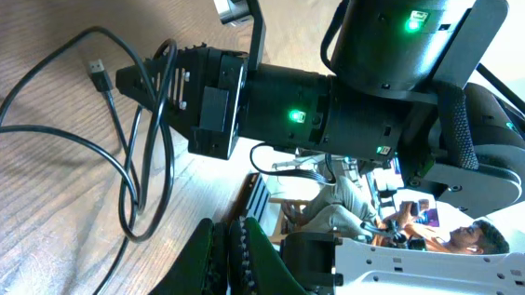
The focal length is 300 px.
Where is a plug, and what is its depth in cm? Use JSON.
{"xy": [100, 76], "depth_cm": 30.9}
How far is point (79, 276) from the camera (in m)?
0.258
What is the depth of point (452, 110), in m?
0.165
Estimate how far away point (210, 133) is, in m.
0.187
